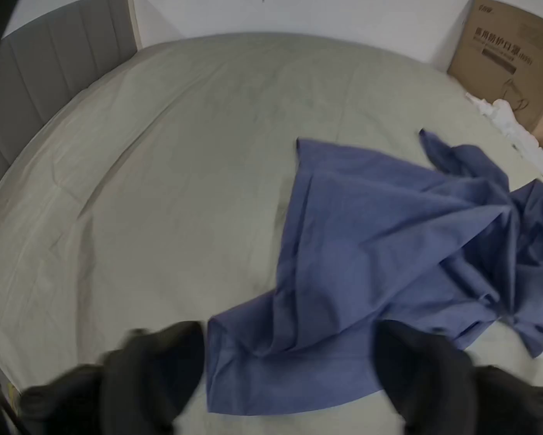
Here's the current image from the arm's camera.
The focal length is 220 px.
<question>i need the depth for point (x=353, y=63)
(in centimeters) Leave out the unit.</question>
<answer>47.1</answer>
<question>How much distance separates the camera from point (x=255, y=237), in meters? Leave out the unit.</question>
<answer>0.179</answer>
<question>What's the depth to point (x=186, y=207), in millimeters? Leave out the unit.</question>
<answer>197</answer>
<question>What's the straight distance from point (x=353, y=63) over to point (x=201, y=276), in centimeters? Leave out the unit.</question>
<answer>61.9</answer>
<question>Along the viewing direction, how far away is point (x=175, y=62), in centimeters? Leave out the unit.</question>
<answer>47.5</answer>
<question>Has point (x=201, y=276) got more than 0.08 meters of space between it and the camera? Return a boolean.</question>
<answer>True</answer>
